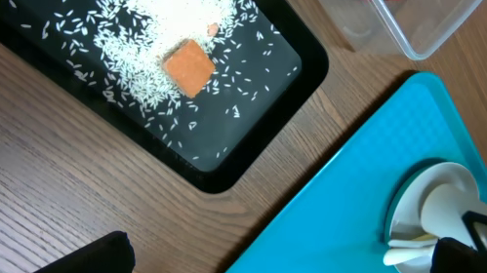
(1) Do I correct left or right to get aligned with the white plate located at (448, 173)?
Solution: right
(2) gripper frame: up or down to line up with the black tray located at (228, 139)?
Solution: down
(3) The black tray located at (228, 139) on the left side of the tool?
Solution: yes
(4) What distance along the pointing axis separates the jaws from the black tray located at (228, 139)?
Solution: 23.0 cm
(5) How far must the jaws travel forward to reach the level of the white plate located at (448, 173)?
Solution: 32.2 cm
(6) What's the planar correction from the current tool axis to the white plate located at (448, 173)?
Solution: 24.3 cm right, 18.1 cm down
